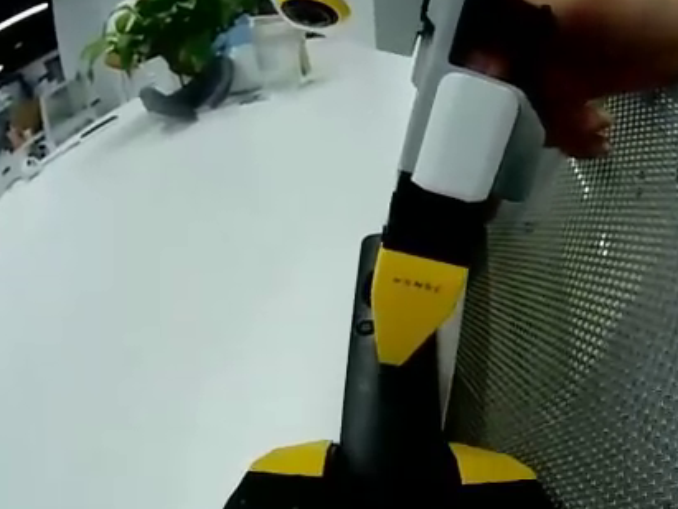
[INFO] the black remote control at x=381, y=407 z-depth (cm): 11.0
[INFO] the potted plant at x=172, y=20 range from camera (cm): 46.8
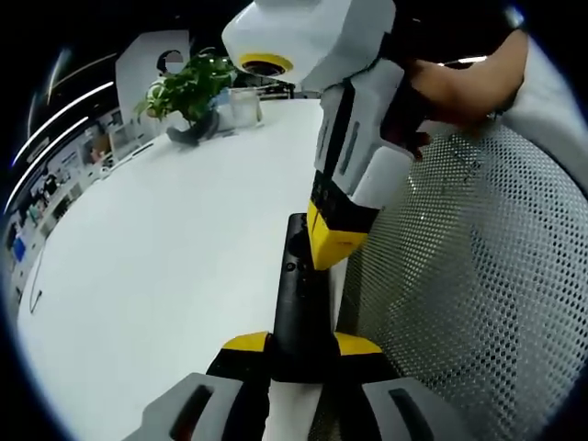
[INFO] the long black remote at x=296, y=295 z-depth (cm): 12.9
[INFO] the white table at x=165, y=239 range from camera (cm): 19.7
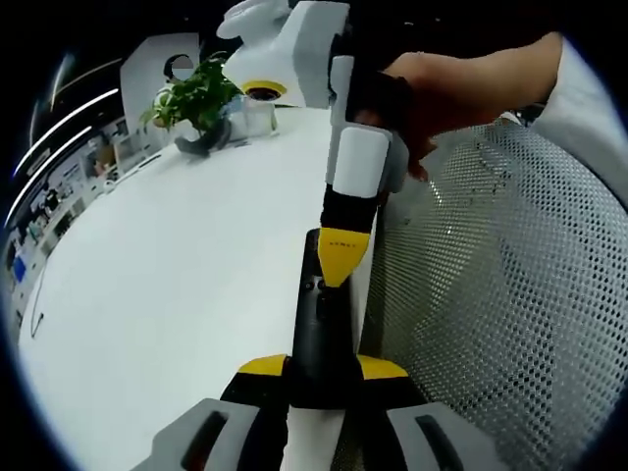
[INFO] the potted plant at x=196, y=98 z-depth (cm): 39.1
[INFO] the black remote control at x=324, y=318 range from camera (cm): 13.1
